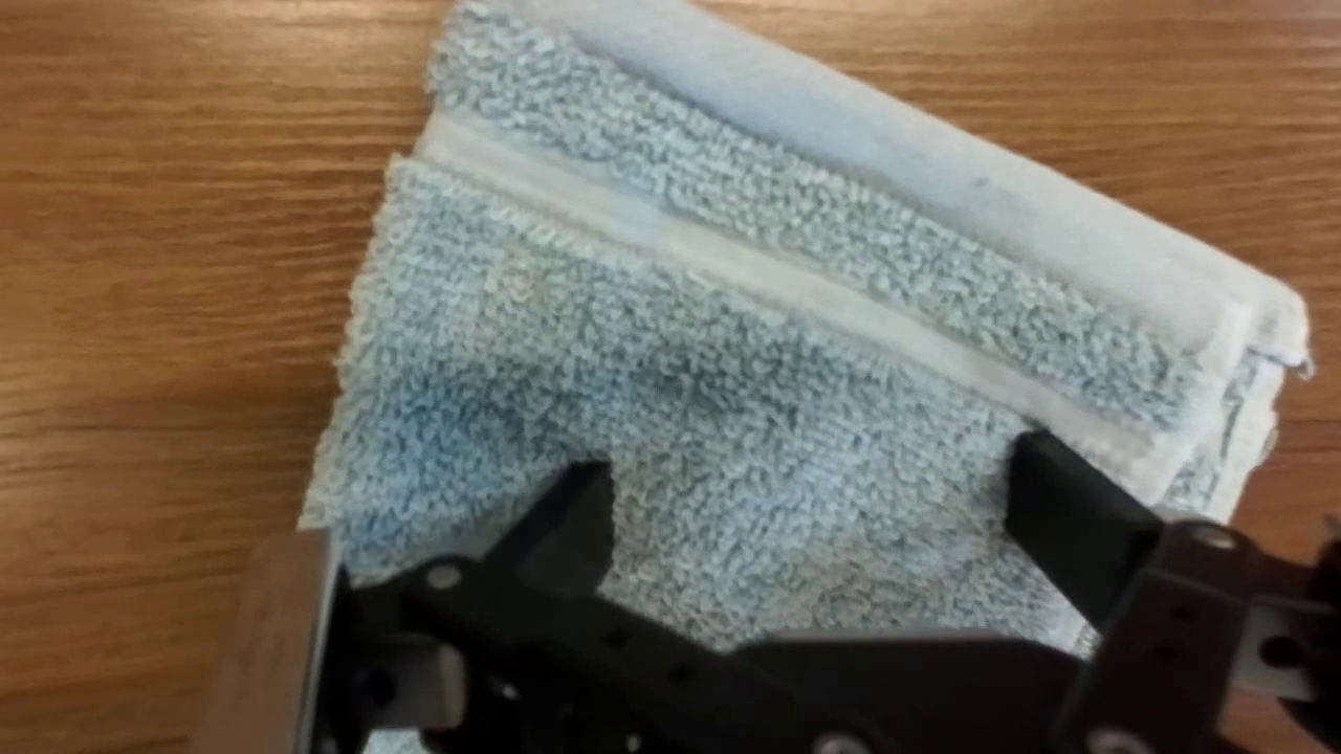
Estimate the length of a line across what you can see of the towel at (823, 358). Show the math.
Real span ~ 18.2 cm
Edge pixels: (368, 256), (1262, 457)
Span in pixels = sqrt((1262 - 368)**2 + (457 - 256)**2) = 916 px
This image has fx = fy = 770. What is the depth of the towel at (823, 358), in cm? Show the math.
Distance = focal length * real span / span in pixels = 770 * 18.2 / 916 = 15.3 cm
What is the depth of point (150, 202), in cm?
14.2
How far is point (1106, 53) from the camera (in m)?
0.15
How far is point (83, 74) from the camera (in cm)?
13.6
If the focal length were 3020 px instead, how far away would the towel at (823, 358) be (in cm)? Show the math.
Distance = focal length * real span / span in pixels = 3020 * 18.2 / 916 = 60.0 cm
